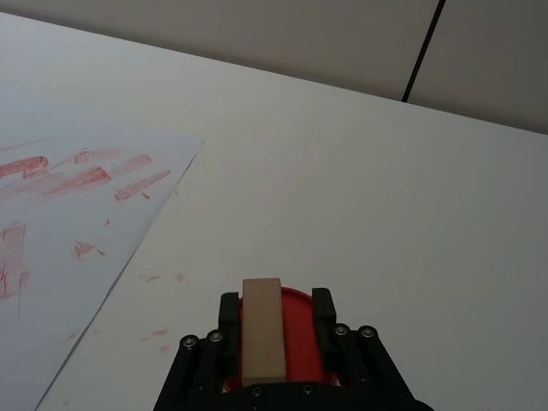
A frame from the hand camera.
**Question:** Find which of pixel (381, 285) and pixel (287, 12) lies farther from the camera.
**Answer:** pixel (287, 12)

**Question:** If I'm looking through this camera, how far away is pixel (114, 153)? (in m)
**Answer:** 0.28

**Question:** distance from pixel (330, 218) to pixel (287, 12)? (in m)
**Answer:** 0.21

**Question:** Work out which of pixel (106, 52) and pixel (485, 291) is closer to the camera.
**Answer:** pixel (485, 291)

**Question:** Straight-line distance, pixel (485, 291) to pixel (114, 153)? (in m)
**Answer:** 0.28

